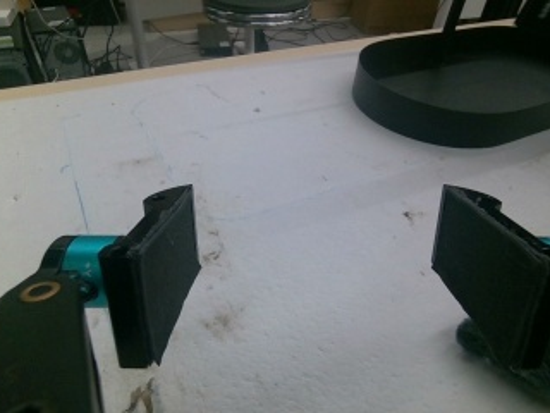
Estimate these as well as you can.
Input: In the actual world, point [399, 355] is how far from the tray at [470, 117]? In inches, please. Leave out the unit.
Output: 7.5
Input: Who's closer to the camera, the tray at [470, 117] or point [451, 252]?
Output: point [451, 252]
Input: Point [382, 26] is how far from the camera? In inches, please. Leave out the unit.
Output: 92.0
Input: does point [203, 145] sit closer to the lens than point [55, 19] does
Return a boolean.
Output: true
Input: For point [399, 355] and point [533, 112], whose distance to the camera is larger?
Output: point [533, 112]
